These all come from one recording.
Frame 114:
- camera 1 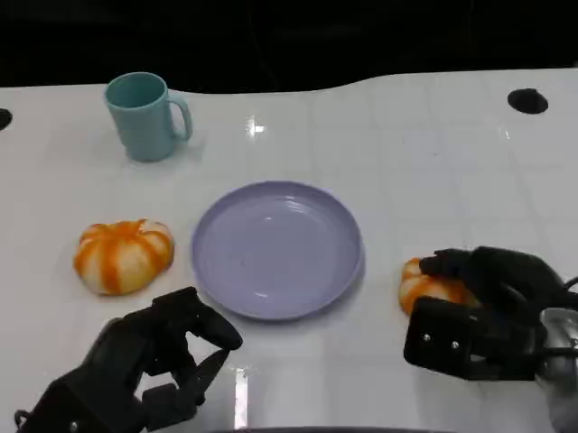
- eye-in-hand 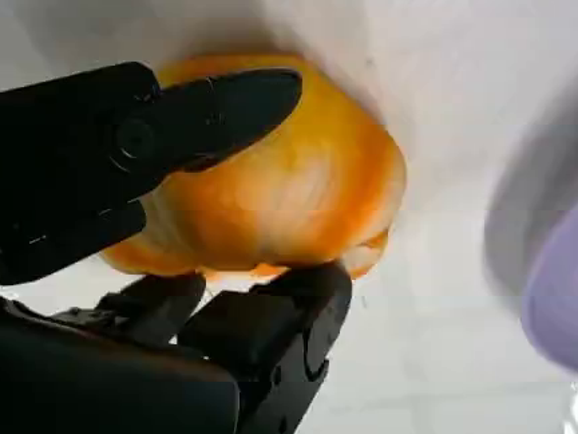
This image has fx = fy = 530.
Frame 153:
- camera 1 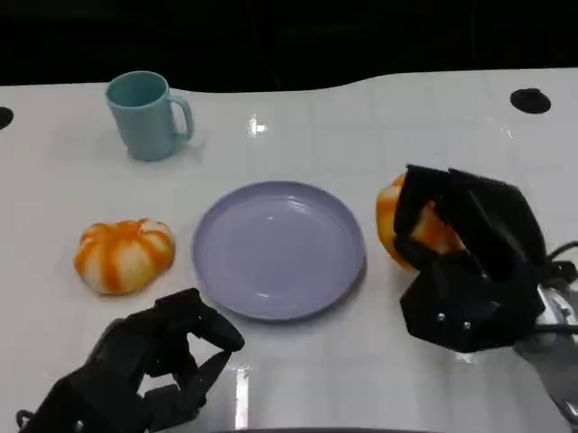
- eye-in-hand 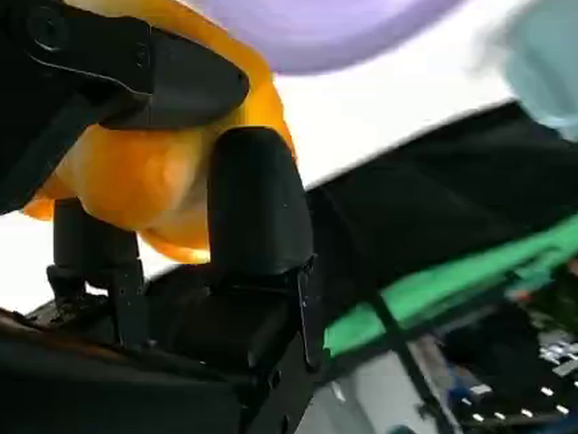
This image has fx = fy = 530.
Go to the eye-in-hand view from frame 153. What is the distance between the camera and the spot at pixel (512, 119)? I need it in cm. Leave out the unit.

95.6

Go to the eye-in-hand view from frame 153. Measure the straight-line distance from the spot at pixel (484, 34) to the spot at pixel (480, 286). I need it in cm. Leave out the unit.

81.2

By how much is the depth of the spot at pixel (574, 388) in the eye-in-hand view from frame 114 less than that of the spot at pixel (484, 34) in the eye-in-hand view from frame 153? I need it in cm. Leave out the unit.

11.3

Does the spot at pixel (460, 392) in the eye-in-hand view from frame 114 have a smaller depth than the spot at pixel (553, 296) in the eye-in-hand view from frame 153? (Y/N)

Y

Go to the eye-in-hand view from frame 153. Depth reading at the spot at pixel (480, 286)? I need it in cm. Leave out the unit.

113.4

